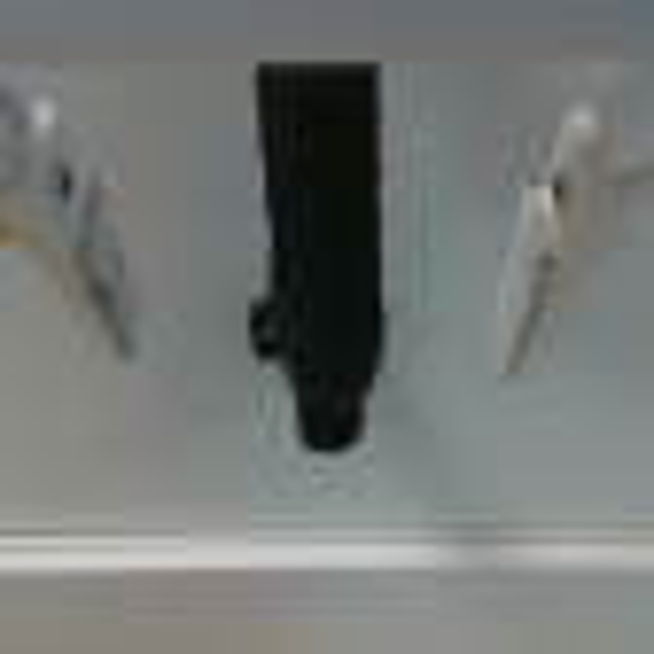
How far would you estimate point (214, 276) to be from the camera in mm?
281

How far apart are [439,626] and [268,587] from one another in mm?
74

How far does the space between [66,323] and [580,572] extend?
221 millimetres

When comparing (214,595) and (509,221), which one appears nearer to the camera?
(509,221)

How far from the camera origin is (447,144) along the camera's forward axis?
0.845ft

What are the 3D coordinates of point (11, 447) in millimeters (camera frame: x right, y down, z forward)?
(-125, 46, 320)

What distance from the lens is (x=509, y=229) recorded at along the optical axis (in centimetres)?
27.2

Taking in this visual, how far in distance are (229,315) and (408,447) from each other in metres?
0.09

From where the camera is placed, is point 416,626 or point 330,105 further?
point 416,626

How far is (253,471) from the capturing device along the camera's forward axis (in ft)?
1.07

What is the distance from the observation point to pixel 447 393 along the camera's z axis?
0.30 meters

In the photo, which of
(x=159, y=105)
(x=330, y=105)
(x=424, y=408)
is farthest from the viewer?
(x=424, y=408)

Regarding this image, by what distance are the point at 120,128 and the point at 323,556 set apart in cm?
18.4

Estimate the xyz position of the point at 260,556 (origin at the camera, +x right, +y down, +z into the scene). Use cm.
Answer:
(-3.0, 9.3, 33.4)

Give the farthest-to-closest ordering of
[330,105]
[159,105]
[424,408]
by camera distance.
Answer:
[424,408] > [159,105] > [330,105]

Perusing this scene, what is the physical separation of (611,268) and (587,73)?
0.224ft

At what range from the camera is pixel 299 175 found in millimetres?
191

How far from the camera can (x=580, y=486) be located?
1.073 ft

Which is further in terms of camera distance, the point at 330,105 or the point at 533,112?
the point at 533,112

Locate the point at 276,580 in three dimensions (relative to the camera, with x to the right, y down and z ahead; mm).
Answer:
(-24, 103, 336)

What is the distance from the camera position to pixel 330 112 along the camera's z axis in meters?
0.18

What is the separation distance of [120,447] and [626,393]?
0.19 m

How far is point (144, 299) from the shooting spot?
0.29 m
